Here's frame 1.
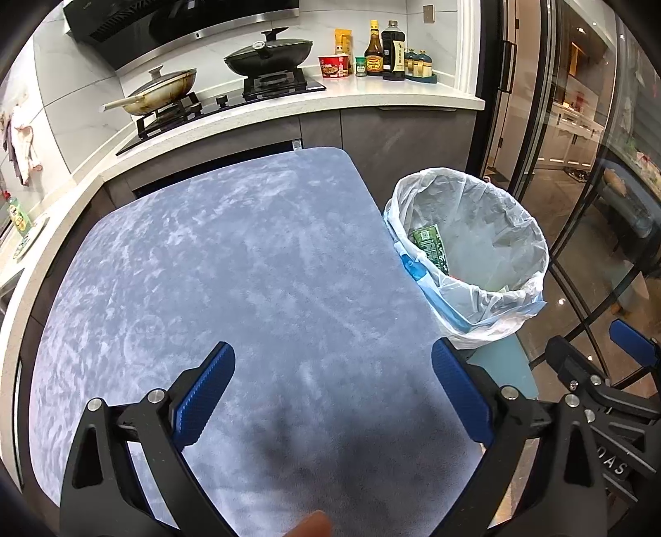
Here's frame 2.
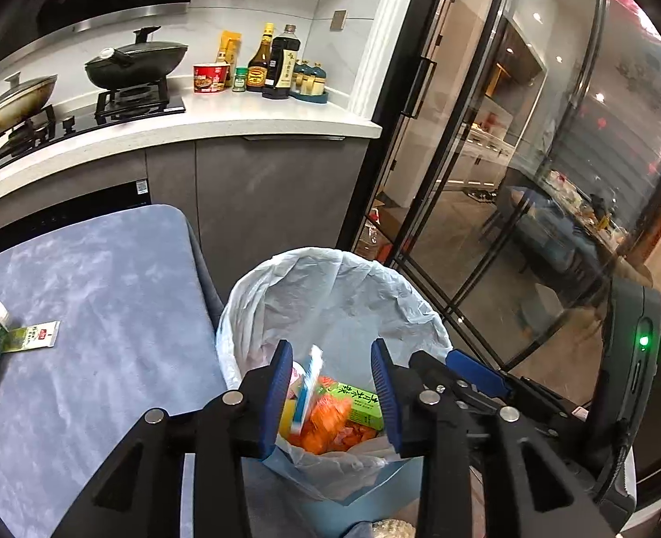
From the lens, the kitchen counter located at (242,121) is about 52.4cm away.
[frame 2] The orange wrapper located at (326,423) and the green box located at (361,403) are 6.3cm apart.
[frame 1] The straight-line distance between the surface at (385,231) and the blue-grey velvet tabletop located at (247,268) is 17.2cm.
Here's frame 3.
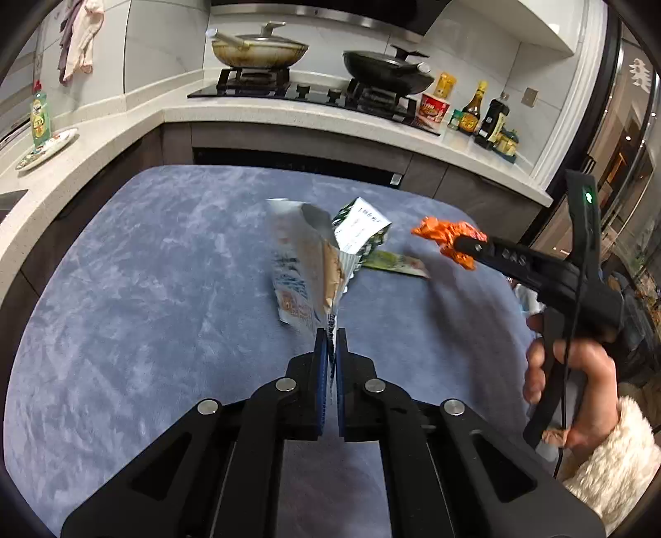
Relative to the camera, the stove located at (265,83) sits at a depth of 65.6cm.
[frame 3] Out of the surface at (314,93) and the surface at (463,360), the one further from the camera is the surface at (314,93).
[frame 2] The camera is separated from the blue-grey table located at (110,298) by 22.1cm.
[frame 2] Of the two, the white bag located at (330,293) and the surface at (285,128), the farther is the surface at (285,128).
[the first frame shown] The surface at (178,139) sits 56.2cm from the camera.
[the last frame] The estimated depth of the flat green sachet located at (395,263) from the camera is 29.9cm.
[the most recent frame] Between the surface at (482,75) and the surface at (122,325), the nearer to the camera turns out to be the surface at (122,325).
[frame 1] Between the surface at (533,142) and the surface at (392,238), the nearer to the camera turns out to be the surface at (392,238).
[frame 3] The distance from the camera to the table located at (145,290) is 21.9cm.
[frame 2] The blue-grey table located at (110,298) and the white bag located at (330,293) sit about 28.0cm from each other.
